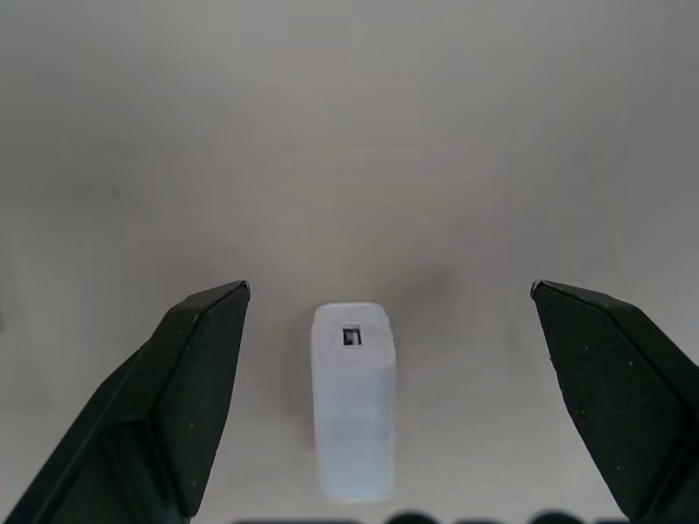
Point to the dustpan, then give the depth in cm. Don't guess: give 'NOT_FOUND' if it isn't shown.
NOT_FOUND

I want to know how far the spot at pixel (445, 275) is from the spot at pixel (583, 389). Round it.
It's about 5 centimetres.

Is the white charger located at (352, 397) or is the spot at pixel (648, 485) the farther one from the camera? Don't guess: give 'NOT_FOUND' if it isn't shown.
The white charger located at (352, 397) lies farther out.

